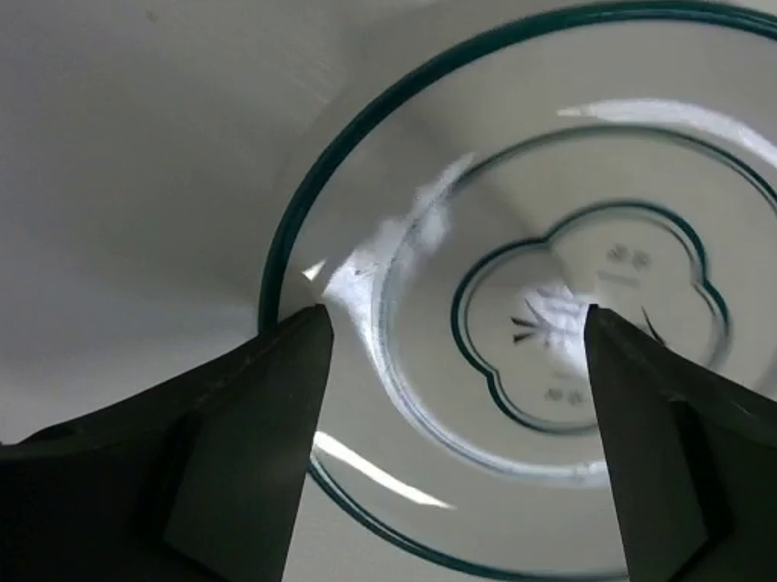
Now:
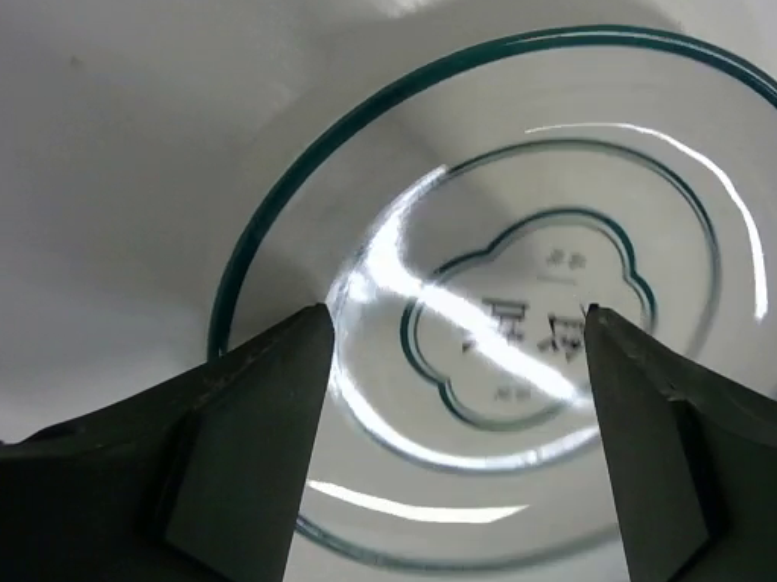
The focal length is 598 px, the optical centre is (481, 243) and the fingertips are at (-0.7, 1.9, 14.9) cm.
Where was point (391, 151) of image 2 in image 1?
[421, 140]
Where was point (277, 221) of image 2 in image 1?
[310, 213]
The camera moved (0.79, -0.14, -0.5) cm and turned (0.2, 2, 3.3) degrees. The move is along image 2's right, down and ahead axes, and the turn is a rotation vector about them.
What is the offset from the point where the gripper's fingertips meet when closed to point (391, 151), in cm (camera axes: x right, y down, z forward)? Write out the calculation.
In image 1: (421, 140)
Lens distortion: small
Without the rotation = (421, 140) rotated by (-0.2, -2, -3.3) degrees = (394, 146)
Disparity in y = 146 - 151 = -5 px, too small to triangulate
Depth: about 14.0 cm
Right of the camera = (x - centre x) * depth / focal length = (391 - 481) * 14.0 / 598 = -2.1 cm
Down from the camera = (y - centre y) * depth / focal length = (151 - 243) * 14.0 / 598 = -2.2 cm
Offset = (right, down, depth) - fingertips = (-2.1, -2.2, 14.0) - (-0.7, 1.9, 14.9) = (-1.4, -4.1, -0.9) cm
Between the fingers? no
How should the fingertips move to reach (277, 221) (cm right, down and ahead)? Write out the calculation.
In image 1: (310, 213)
Lens distortion: small
Without the rotation = (310, 213) rotated by (-0.2, -2, -3.3) degrees = (286, 225)
Disparity in x = 286 - 277 = 9 px, too small to triangulate
Depth: about 13.8 cm
Right of the camera = (x - centre x) * depth / focal length = (277 - 481) * 13.8 / 598 = -4.7 cm
Down from the camera = (y - centre y) * depth / focal length = (221 - 243) * 13.8 / 598 = -0.5 cm
Offset = (right, down, depth) - fingertips = (-4.7, -0.5, 13.8) - (-0.7, 1.9, 14.9) = (-4.0, -2.4, -1.1) cm
Between the fingers? no
